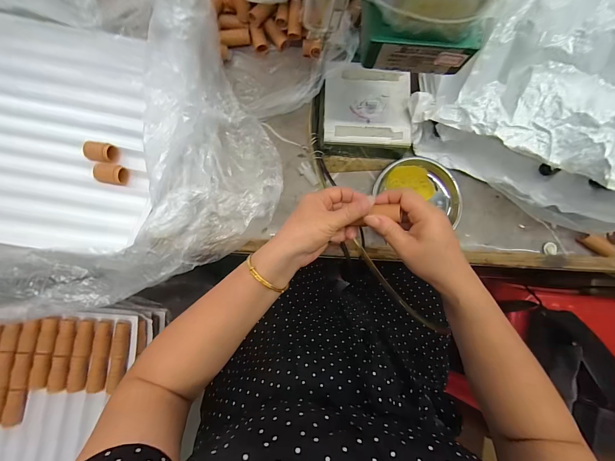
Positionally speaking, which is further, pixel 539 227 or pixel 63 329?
pixel 63 329

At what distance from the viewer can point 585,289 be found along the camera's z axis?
779mm

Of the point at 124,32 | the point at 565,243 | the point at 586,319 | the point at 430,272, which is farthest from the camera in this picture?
the point at 586,319

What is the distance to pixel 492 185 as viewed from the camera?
41.8 cm

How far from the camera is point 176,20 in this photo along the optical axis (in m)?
0.311

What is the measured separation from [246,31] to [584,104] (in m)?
0.452

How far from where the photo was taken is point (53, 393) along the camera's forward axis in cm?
46.9

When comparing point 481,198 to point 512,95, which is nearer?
point 512,95

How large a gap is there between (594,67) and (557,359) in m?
0.483

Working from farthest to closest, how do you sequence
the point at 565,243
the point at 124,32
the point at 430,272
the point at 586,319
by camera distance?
the point at 586,319 > the point at 565,243 > the point at 124,32 > the point at 430,272

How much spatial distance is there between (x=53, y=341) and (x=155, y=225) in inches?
13.61

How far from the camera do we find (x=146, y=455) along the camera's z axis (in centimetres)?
20.8

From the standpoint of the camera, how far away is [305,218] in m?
0.305

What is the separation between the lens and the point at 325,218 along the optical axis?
304 millimetres

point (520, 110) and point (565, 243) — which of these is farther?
point (565, 243)

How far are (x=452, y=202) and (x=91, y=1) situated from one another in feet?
1.874

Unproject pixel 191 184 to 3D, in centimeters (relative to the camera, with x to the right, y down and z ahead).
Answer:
(-15.3, -6.1, 37.1)

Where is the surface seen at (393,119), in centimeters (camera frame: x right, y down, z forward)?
(12.0, -15.5, 39.4)

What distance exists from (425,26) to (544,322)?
596 mm

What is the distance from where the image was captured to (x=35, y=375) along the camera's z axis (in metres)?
0.469

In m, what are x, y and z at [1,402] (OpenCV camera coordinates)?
(-0.501, 0.282, 0.461)

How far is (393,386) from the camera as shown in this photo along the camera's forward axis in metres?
0.297

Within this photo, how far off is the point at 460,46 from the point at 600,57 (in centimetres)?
23.5
